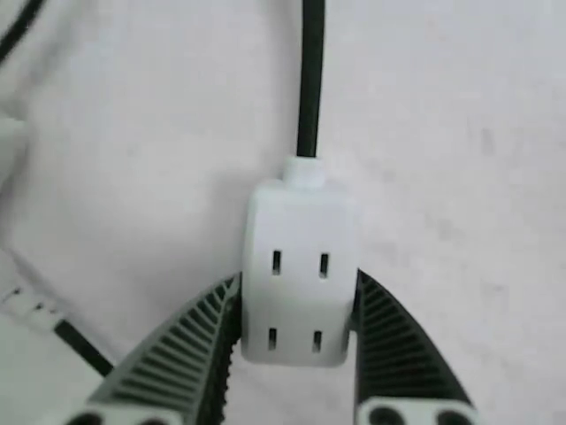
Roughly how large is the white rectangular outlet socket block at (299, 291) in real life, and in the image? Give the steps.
Physical size ≈ 5.5 cm
Endpoints: (296, 365), (305, 158)
Size in the image = √((305 - 296)² + (365 - 158)²) = 207 px
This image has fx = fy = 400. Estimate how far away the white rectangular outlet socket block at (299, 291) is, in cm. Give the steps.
Depth = focal length × physical size / size in the image = 400 × 5.5 / 207 = 10.6 cm
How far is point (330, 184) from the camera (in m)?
0.108
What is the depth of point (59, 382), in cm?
14.8
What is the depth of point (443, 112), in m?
0.109
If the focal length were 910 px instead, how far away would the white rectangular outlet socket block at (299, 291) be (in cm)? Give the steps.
Depth = focal length × physical size / size in the image = 910 × 5.5 / 207 = 24.2 cm
